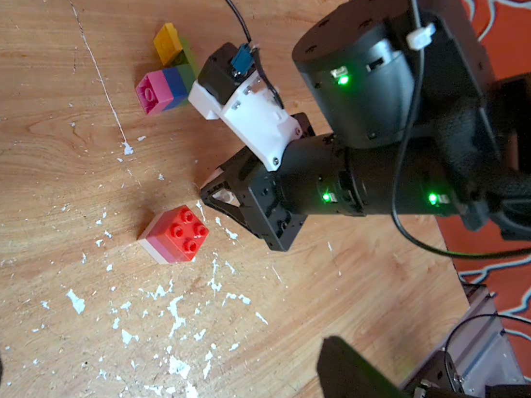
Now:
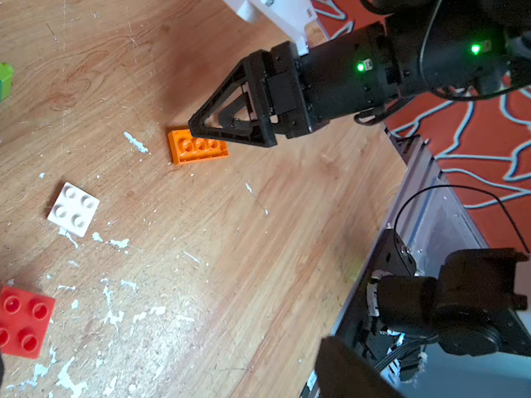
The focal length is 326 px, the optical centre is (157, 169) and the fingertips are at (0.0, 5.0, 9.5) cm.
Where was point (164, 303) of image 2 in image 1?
[250, 297]
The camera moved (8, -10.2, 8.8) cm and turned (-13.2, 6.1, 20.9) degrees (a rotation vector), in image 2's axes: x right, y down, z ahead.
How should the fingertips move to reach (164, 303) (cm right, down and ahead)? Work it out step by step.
In image 1: (250, 297)
Lens distortion: small
With the camera's turn undone = (250, 297) rotated by (13.2, -6.1, -20.9) degrees = (234, 184)
Parallax in y = 184 - 303 = -119 px
Pixels from centre = 184 - 169 = 15 px
Depth = (focal length * move down - pixels from centre * move ahead) / parallax = (326 * (-10.2) - 15 * 8.8) / (-119) = (-3325.2 - 132) / (-119) = -3457.2 / (-119) = 29.1 cm
Right of the camera ~ 0.7 cm
Down from the camera ~ 11.3 cm
Offset = (right, down, depth) - fingertips = (0.7, 11.3, 29.1) - (0.0, 5.0, 9.5) = (0.7, 6.3, 19.6) cm
Between the fingers? no
